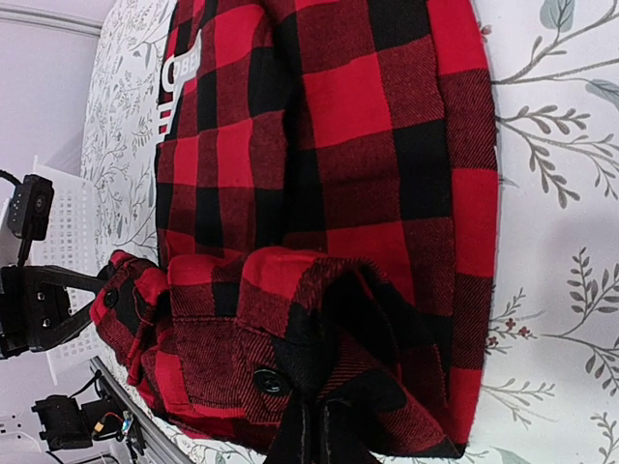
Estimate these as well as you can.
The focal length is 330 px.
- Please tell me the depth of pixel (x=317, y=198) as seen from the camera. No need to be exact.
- Around 15 cm.
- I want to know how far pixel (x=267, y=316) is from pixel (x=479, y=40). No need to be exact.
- Somewhere around 12 cm.
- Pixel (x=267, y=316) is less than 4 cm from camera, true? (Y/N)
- N
